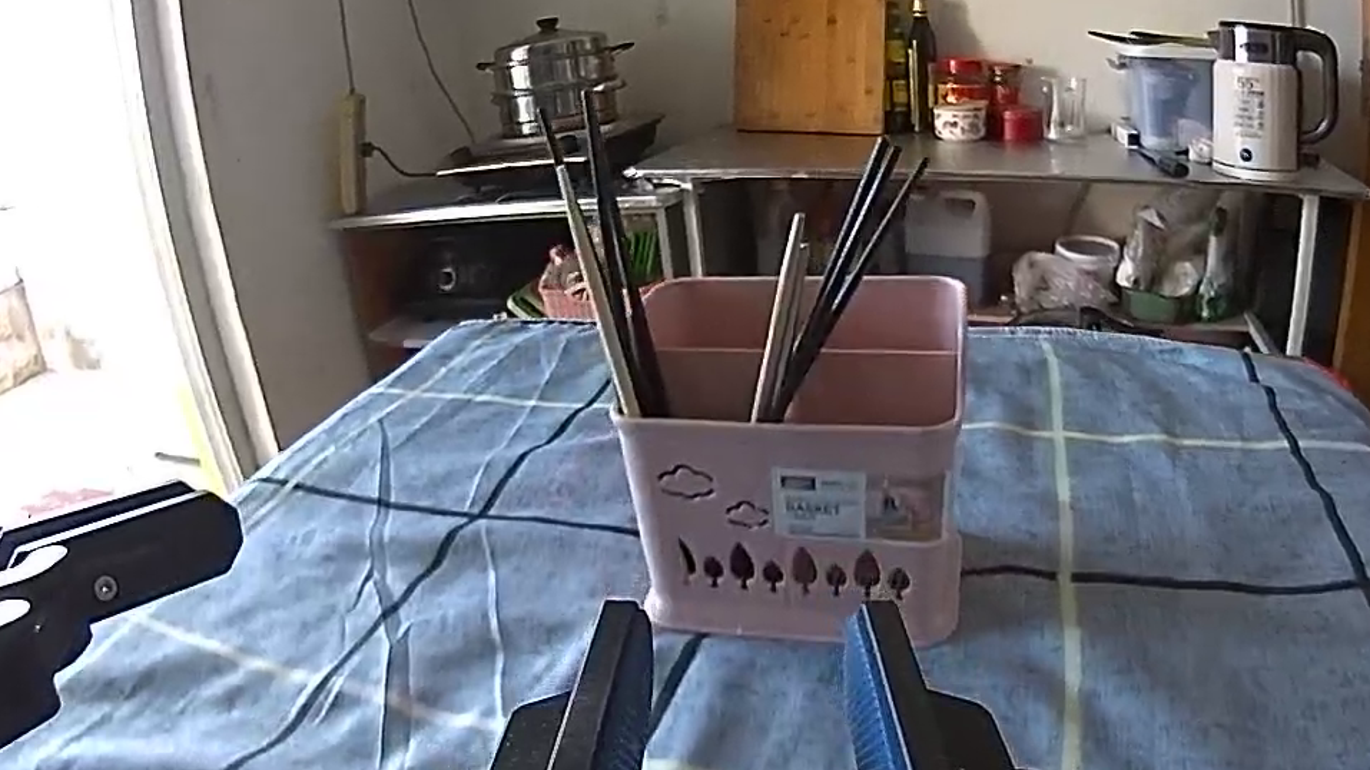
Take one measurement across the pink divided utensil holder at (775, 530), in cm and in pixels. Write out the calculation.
Physical span ≈ 13.8 cm
Edges: (625, 452), (954, 461)
Span in the image = √((954 − 625)² + (461 − 452)²) = 329 px
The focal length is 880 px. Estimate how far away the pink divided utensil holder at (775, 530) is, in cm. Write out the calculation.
Distance from the camera = focal length × physical span ÷ span in the image = 880 × 13.8 ÷ 329 = 36.9 cm
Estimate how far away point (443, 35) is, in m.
1.80
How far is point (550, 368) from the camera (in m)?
0.70
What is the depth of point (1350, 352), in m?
1.27
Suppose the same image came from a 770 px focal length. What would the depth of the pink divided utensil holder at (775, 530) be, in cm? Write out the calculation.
Distance from the camera = focal length × physical span ÷ span in the image = 770 × 13.8 ÷ 329 = 32.3 cm
